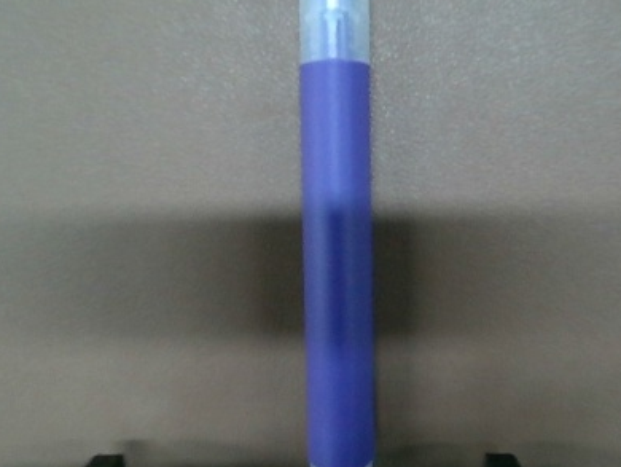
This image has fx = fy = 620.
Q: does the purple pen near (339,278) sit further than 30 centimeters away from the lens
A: No
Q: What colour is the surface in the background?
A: The surface is grey-brown.
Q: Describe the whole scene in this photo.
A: A blue-purple pen-like object with a pale, see-through end lies upright in the frame on a plain grey-brown surface. A broad, soft shadow stretches across the middle, and two dark tips show at the bottom edge.
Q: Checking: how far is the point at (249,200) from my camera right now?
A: 14.4 centimeters
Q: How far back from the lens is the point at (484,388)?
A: 14.5 centimeters
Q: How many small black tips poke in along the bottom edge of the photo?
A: Two black tips.
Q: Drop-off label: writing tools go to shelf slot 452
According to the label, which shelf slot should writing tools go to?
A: Writing tools should go to shelf slot 452.
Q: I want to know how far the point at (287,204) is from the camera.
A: 14.3 centimeters
